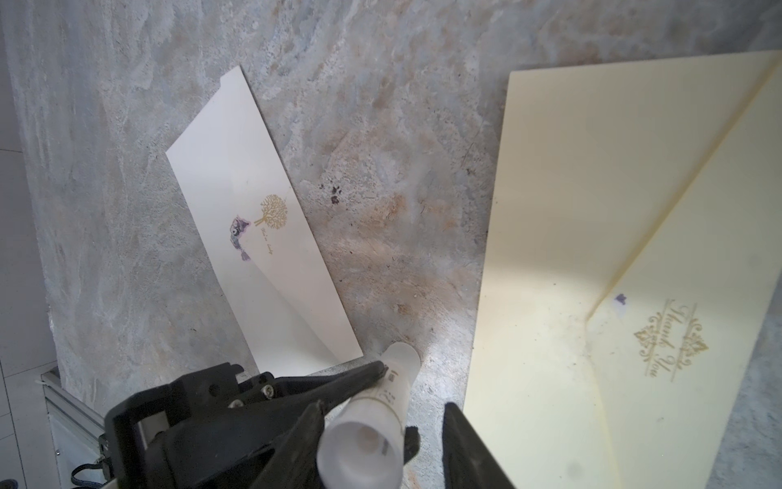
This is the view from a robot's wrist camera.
### Counting everything to the gripper's right as seen by the camera, is the envelope @ (593, 232) one of the things counted?
yes

### If the image is rotated 180 degrees, which side of the letter @ (262, 236) does the envelope @ (593, 232) end up on: right or left?
left

### Ranking the objects by how close they appear to the image's bottom edge, closest first, does the envelope @ (593, 232) rank above the white plastic tube @ (372, 440)?
no

### With the camera's leftward direction counted as positive, is the sideways correction the gripper needs to line up with the letter @ (262, 236) negative or positive?
positive

